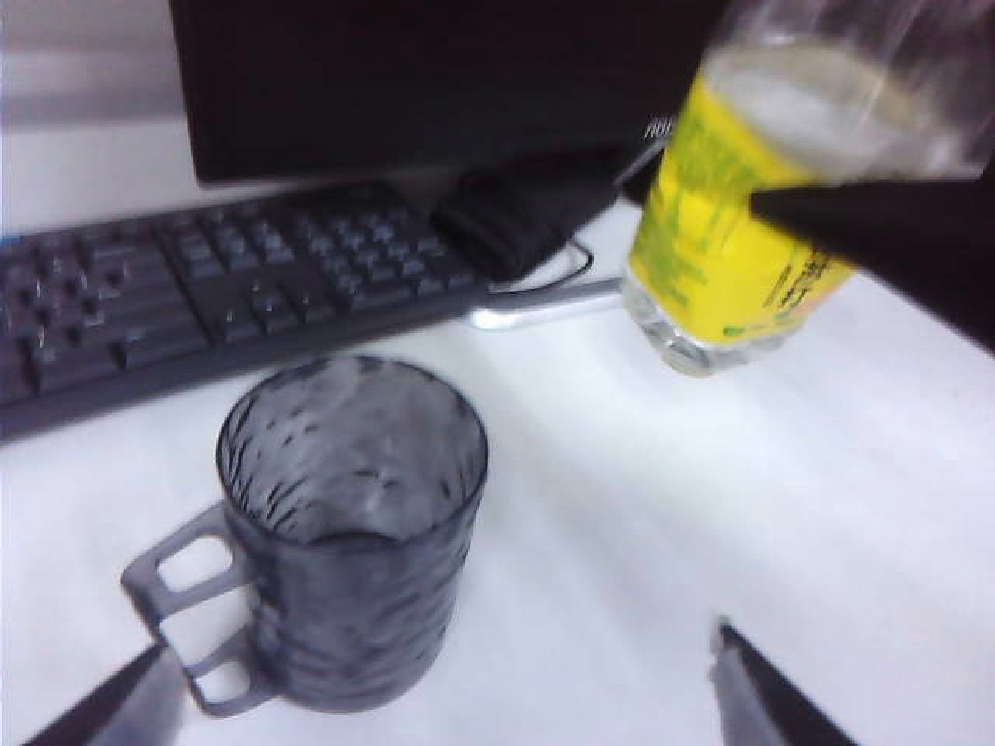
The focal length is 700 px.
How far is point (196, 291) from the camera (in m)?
0.36
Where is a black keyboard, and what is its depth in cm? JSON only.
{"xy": [202, 296], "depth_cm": 35.5}
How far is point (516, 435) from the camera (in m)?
0.35
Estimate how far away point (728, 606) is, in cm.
29.5
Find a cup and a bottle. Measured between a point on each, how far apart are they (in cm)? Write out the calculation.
Cup: at (350, 529), depth ≈ 28.5 cm
Bottle: at (731, 235), depth ≈ 20.9 cm
Difference in the image plane ≈ 16.6 cm
Depth difference = 28.5 - 20.9 = 7.6 cm
Distance = √(difference in the image plane² + depth difference²) = √(16.6² + 7.6²) = 18.3 cm
